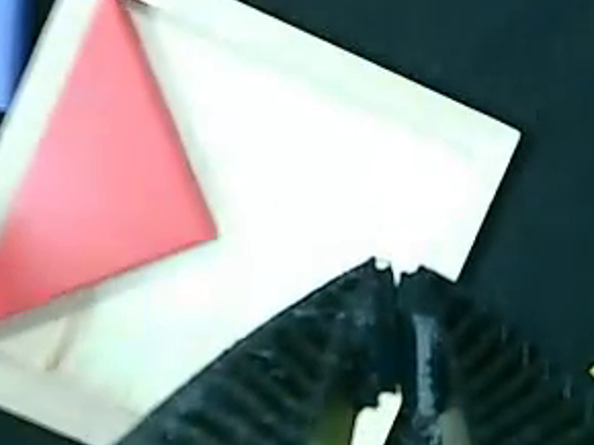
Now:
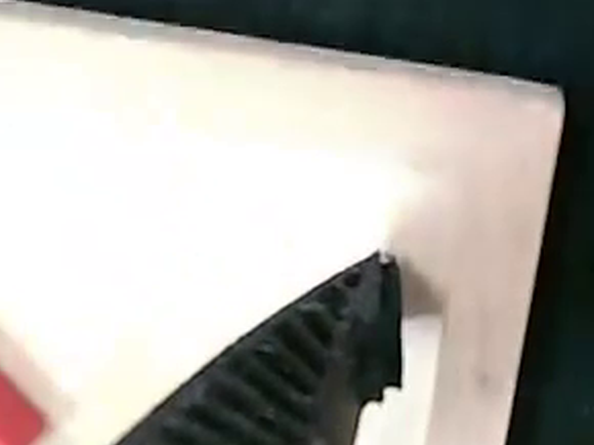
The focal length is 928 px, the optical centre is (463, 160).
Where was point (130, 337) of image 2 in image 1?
[273, 184]
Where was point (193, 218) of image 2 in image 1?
[329, 131]
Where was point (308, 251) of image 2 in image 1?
[379, 161]
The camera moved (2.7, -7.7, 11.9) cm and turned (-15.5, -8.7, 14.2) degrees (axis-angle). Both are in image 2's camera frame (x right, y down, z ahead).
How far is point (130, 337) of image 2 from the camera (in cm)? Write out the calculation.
Match in image 1: (273, 184)
Lens distortion: small
With the camera's turn undone = (273, 184) rotated by (15.5, 8.7, -14.2) degrees = (393, -38)
Disparity in y = -38 − 337 = -375 px
Pixels from centre = -38 − 160 = -198 px
Depth = (focal length × move down − pixels from centre × move ahead) ÷ disparity = (928 × (-7.7) − (-198) × 11.9) ÷ (-375) = (-7145.6 − (-2356.2)) ÷ (-375) = -4789.4 ÷ (-375) = 12.8 cm
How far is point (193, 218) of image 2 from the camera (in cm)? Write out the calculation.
Match in image 1: (329, 131)
Lens distortion: small
With the camera's turn undone = (329, 131) rotated by (15.5, 8.7, -14.2) degrees = (433, -107)
Disparity in y = -107 − 218 = -325 px
Pixels from centre = -107 − 160 = -267 px
Depth = (focal length × move down − pixels from centre × move ahead) ÷ disparity = (928 × (-7.7) − (-267) × 11.9) ÷ (-325) = (-7145.6 − (-3177.3)) ÷ (-325) = -3968.3 ÷ (-325) = 12.2 cm
